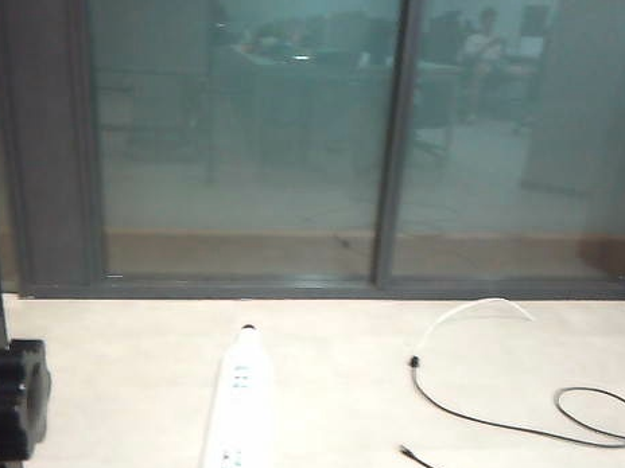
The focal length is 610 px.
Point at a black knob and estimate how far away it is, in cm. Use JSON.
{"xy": [15, 398], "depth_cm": 10.8}
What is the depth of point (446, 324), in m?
2.196
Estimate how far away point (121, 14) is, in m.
1.802
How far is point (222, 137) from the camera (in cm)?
199.1
